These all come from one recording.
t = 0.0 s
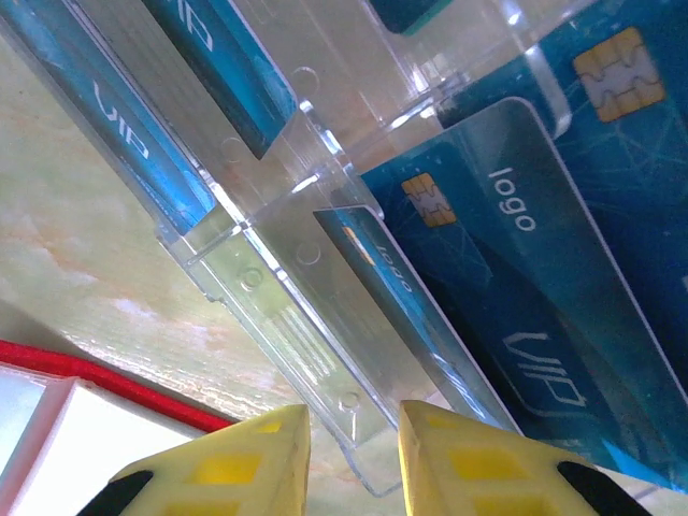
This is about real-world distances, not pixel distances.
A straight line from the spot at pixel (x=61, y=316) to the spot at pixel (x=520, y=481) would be 15.4cm long.
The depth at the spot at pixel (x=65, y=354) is 14.8cm.
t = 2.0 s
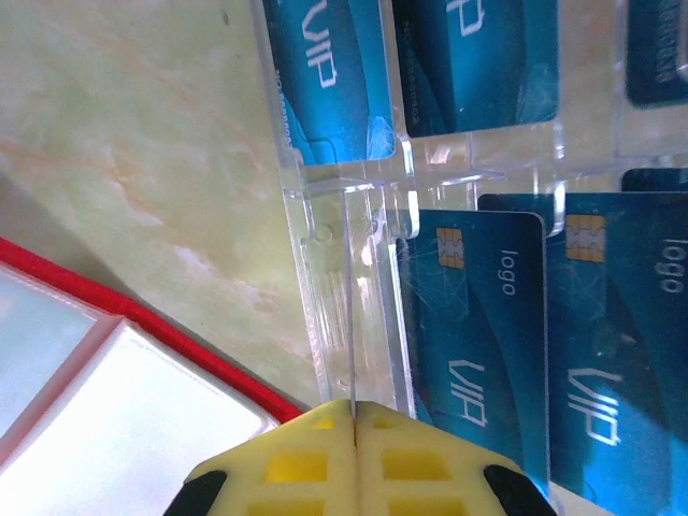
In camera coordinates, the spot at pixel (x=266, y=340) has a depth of 16.3cm.
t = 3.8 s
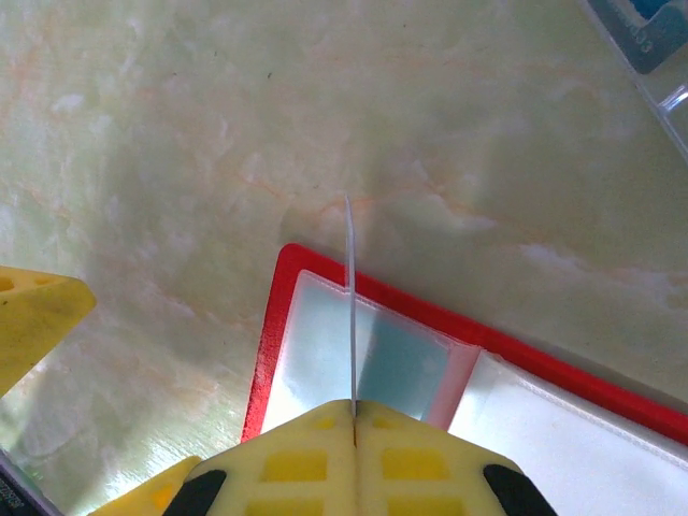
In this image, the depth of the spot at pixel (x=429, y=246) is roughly 12.8cm.
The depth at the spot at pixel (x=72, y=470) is 26.8cm.
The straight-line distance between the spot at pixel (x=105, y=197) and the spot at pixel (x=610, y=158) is 21.3cm.
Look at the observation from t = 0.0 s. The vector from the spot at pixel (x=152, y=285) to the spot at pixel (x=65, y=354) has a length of 4.0cm.
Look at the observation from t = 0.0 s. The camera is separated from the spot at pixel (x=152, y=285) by 14.8cm.
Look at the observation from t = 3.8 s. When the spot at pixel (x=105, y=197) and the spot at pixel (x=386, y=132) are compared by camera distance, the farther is the spot at pixel (x=105, y=197).
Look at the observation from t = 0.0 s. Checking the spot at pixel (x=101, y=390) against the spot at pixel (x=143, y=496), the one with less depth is the spot at pixel (x=143, y=496).
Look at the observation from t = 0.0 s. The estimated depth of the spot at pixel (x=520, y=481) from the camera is 6.0cm.
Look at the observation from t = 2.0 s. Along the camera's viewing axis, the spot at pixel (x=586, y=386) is 10.1cm out.
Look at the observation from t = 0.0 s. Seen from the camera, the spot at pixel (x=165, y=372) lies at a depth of 15.5cm.
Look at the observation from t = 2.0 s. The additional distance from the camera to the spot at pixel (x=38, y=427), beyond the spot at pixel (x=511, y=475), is 8.6cm.
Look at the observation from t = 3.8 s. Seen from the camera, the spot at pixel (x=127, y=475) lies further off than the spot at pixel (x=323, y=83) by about 9.8cm.
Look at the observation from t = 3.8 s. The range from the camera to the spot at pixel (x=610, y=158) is 10.1cm.
